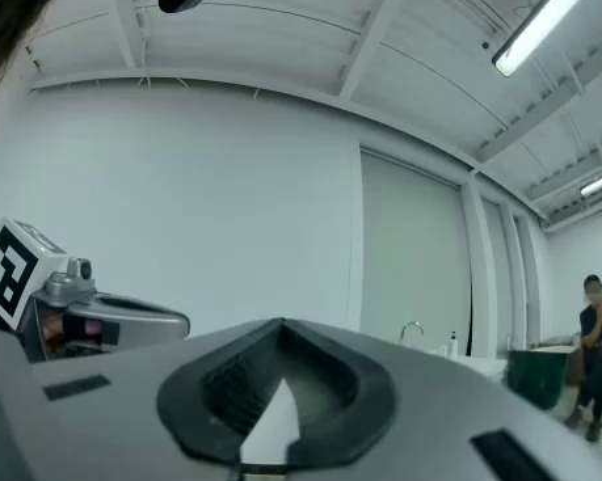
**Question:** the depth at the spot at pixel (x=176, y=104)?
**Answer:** 117.8 cm

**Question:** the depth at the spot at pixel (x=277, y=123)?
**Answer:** 134.7 cm

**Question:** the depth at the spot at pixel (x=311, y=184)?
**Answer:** 128.7 cm

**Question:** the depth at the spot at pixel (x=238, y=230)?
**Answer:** 109.3 cm

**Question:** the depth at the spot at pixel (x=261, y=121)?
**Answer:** 131.8 cm

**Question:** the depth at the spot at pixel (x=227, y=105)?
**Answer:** 128.3 cm

